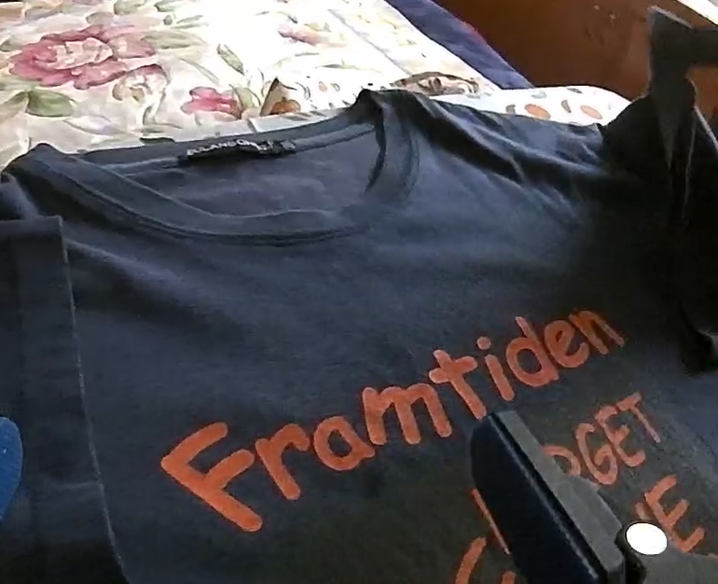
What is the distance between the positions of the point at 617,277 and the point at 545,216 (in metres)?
0.050

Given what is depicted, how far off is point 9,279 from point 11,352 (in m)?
0.031

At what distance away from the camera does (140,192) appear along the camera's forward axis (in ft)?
0.776

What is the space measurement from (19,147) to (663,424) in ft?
2.409

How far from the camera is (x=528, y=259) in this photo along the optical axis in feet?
0.859

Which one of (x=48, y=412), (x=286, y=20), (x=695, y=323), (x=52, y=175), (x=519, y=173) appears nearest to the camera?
(x=48, y=412)

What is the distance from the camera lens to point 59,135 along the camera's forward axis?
2.158ft

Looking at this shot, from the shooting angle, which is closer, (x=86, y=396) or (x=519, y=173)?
(x=86, y=396)

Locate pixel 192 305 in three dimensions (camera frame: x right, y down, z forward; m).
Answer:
(-0.060, 0.005, 0.204)

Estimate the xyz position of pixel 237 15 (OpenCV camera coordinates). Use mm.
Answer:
(-220, -540, 1020)

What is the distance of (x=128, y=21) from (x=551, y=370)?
40.65 inches

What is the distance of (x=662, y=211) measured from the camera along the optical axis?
0.315 m

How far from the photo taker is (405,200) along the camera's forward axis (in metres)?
0.273

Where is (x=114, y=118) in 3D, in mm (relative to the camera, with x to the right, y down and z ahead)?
(-324, -234, 703)

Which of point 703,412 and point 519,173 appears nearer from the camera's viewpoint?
point 703,412

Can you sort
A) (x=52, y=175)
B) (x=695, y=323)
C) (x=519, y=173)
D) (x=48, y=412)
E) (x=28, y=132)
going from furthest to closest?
(x=28, y=132) > (x=519, y=173) > (x=695, y=323) > (x=52, y=175) > (x=48, y=412)

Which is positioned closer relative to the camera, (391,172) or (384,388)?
(384,388)

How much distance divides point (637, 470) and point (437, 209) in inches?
5.86

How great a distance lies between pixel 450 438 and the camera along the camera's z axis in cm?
19.2

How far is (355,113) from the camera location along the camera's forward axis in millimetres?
323

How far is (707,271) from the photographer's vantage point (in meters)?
0.279

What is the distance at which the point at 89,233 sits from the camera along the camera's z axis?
0.213 meters

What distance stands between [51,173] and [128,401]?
0.396 ft
